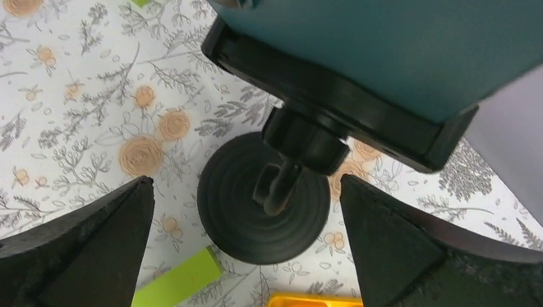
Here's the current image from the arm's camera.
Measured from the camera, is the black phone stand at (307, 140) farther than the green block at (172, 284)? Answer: no
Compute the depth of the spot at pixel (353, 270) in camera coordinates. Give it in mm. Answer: 307 mm
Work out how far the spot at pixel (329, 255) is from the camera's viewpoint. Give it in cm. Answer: 30.7 cm
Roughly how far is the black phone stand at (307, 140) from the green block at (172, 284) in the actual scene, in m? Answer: 0.214 m
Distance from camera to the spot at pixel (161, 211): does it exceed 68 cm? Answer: no
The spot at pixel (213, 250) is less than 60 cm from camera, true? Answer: yes
